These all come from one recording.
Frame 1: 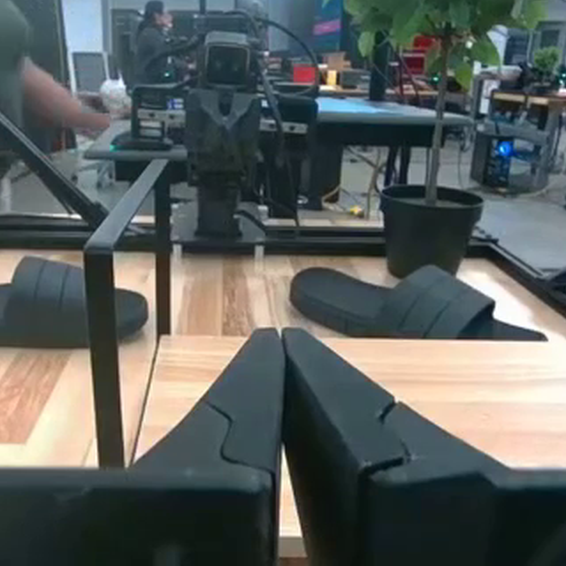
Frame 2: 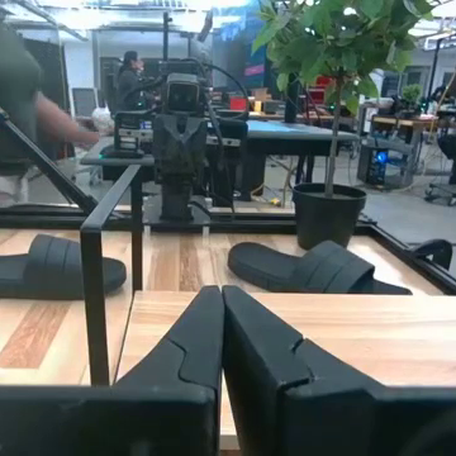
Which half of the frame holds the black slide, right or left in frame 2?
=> right
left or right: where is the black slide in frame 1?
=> right
